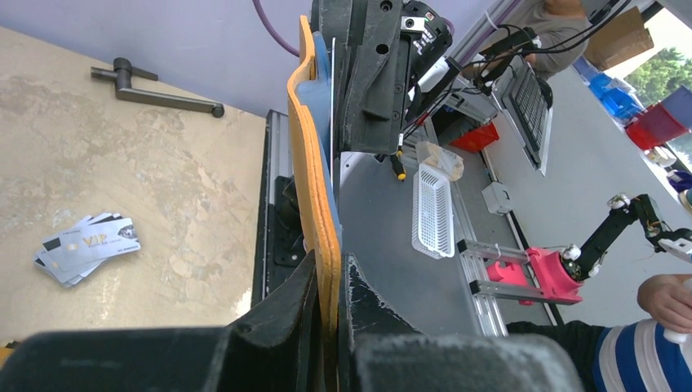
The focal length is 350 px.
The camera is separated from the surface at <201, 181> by 25 inches.
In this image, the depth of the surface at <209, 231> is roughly 24 inches.
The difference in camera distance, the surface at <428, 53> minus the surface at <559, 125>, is -90 inches.
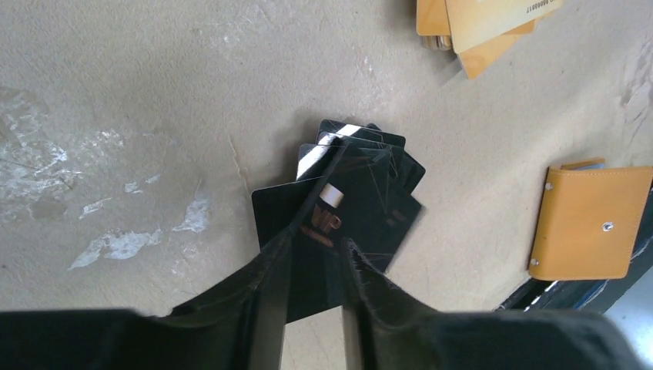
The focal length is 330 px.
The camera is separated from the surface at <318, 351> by 9 inches.
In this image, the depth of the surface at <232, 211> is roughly 7 inches.
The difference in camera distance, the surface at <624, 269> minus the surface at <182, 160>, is 5 inches.
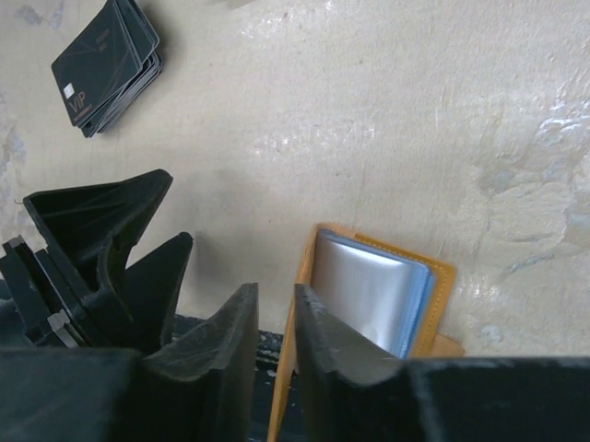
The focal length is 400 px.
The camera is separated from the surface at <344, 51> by 9 inches.
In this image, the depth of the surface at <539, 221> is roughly 8 inches.
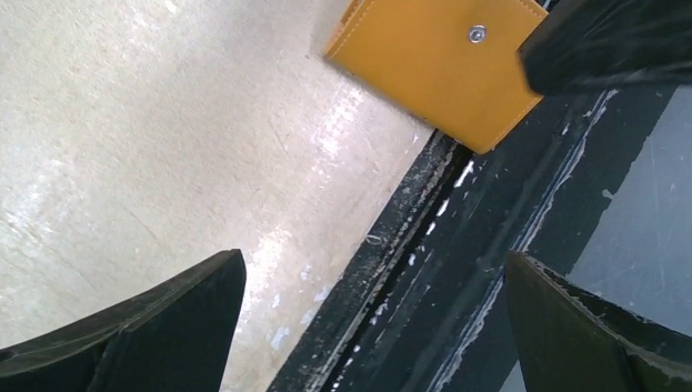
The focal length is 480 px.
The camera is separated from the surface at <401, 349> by 11 inches.
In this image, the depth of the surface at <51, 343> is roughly 3 inches.
